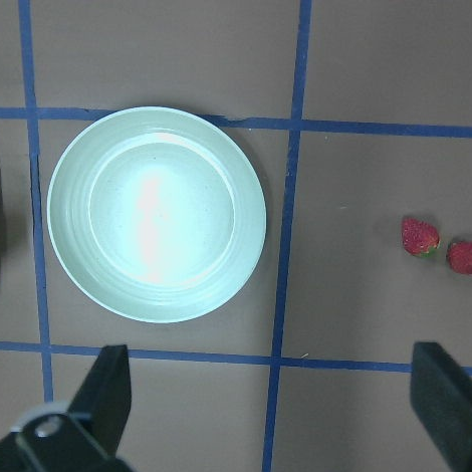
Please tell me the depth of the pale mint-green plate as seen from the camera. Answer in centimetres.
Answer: 43.2
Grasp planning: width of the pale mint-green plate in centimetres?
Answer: 19.3
